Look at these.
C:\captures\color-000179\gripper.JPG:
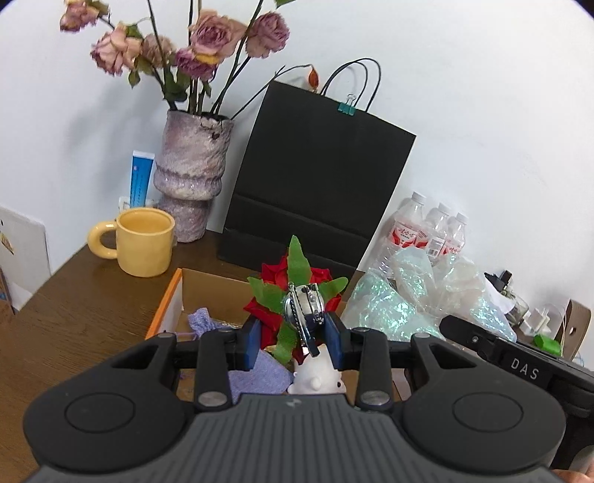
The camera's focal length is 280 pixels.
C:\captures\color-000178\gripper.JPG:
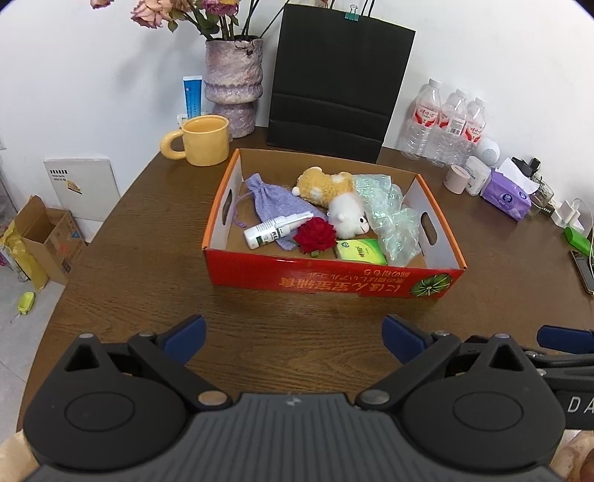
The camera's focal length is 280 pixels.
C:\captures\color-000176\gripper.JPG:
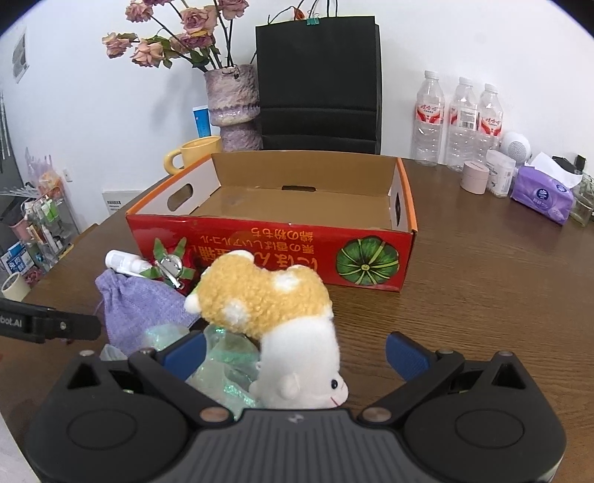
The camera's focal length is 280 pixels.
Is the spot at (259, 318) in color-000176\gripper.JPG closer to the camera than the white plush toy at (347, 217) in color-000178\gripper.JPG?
yes

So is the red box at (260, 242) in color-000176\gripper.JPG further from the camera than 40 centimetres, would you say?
no

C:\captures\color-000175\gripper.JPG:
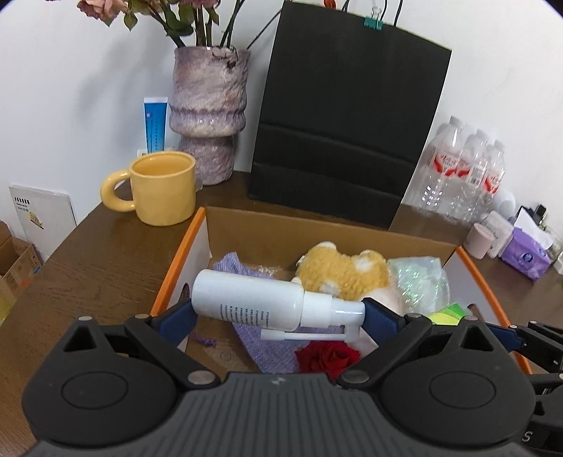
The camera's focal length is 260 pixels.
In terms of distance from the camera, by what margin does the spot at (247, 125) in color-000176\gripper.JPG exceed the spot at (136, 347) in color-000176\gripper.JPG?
about 38.8 centimetres

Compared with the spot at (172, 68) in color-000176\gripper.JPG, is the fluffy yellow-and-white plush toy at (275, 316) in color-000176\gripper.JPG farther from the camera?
no

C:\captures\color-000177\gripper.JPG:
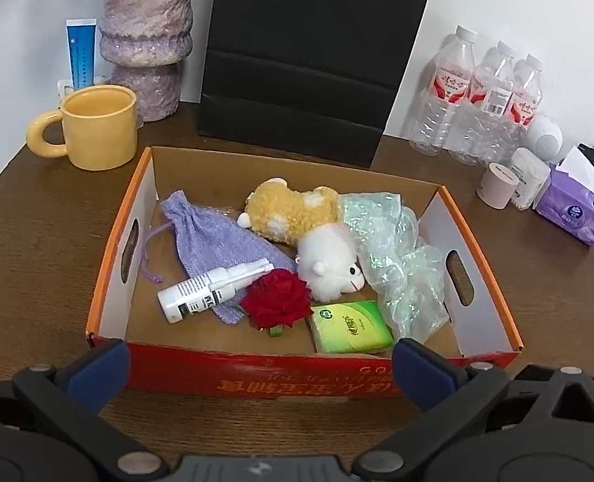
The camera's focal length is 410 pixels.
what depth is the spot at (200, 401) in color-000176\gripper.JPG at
about 6.0 centimetres

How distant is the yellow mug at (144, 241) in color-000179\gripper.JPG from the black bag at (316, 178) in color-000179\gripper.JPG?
about 28.1 centimetres

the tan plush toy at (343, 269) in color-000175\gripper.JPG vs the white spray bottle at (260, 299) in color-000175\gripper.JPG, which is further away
the tan plush toy

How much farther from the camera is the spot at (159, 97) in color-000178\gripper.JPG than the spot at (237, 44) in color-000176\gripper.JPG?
9.6 centimetres

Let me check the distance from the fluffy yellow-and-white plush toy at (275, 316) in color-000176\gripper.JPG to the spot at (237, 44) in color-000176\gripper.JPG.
about 72.3 centimetres

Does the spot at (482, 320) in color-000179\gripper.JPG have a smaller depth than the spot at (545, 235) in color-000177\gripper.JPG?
yes

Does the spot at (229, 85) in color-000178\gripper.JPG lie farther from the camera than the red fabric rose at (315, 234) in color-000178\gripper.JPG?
yes

